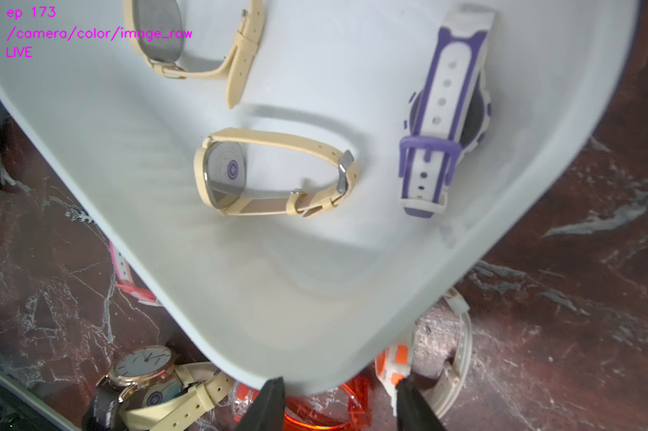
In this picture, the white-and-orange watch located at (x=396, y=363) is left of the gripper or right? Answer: Right, no doubt.
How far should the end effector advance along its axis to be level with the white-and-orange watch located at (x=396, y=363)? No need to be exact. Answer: About 2 cm, forward only.
